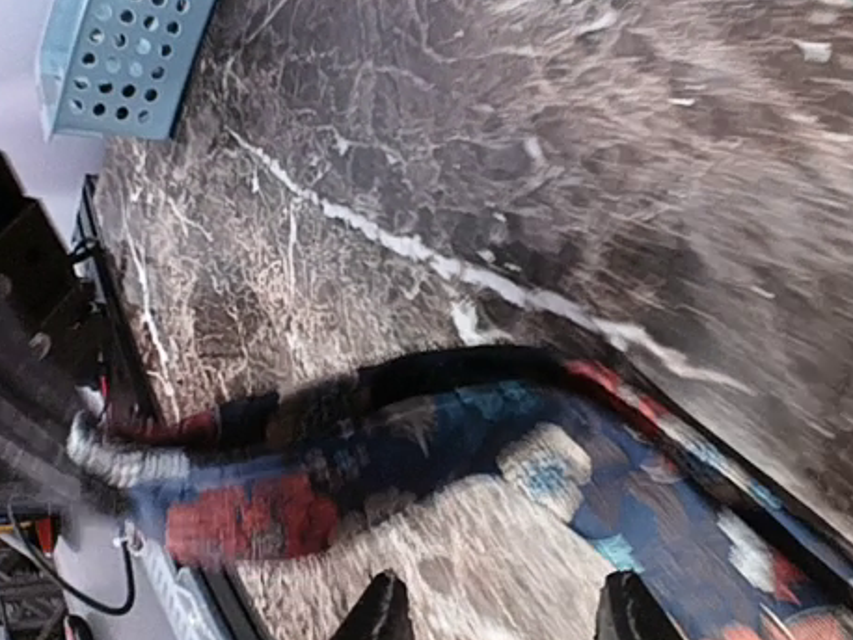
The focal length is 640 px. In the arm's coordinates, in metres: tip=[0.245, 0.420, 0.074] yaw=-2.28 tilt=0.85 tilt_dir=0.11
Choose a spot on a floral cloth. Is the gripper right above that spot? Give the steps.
Floral cloth: at (634, 482)
Going straight down, the gripper lands at: (654, 525)
Gap right in the image ~ -0.006 m
Gap up in the image ~ 0.009 m
Image right, in the arm's axes = (cos(yaw), sin(yaw)) = (cos(-2.28), sin(-2.28)) = (-0.651, -0.759)
Image up, in the arm's axes = (-sin(yaw), cos(yaw)) = (0.759, -0.651)
Move = gap right * image right + gap up * image up = -0.006 * (-0.651, -0.759) + 0.009 * (0.759, -0.651) = (0.011, -0.001) m
Goal = tip + move = (0.245, 0.420) + (0.011, -0.001) = (0.256, 0.419) m
Length of the move = sqrt(0.011**2 + (-0.001)**2) = 0.011 m
Lined up (within 0.02 m)? 0.011 < 0.02, so yes
